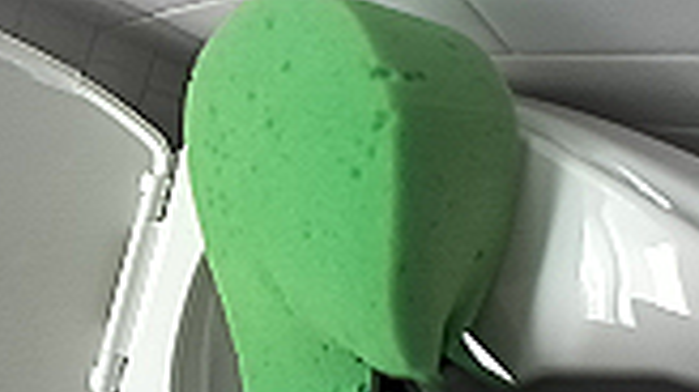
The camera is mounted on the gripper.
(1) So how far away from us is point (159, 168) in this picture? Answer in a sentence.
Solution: Point (159, 168) lies at roughly 0.355 metres from the camera.
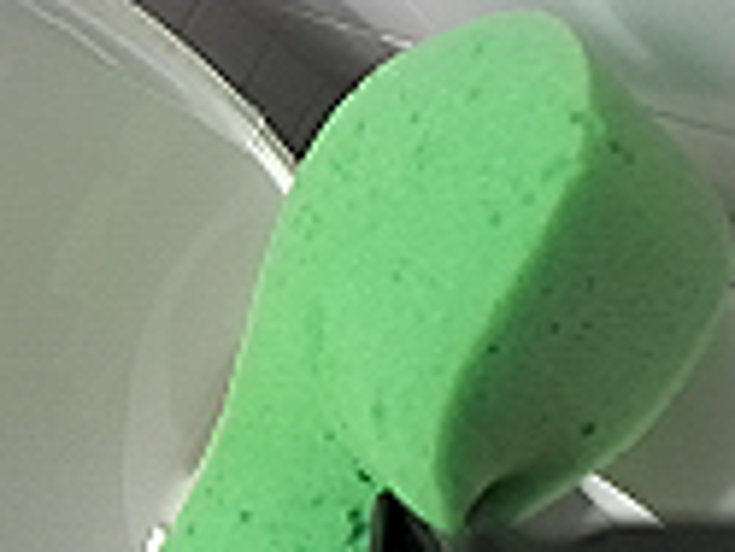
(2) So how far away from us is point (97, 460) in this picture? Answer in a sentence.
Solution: Point (97, 460) lies at roughly 0.300 metres from the camera.
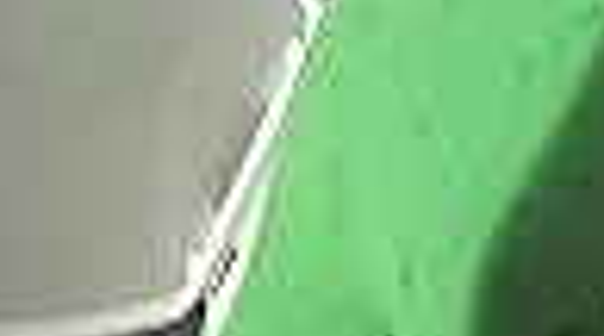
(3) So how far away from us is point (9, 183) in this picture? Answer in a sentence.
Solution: Point (9, 183) lies at roughly 0.394 metres from the camera.
